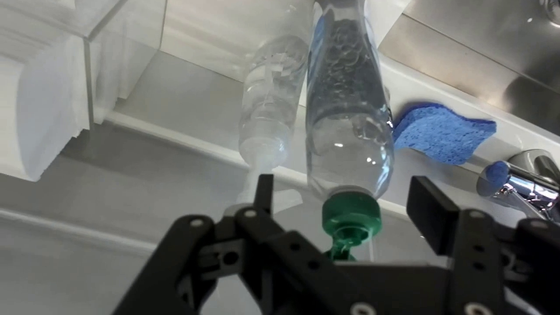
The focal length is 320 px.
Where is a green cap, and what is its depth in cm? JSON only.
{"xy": [351, 212], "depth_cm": 15.9}
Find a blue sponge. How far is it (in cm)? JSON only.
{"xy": [443, 133], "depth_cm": 38.4}
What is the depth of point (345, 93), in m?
0.20
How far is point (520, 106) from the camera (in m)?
0.58
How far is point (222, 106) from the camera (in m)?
0.34
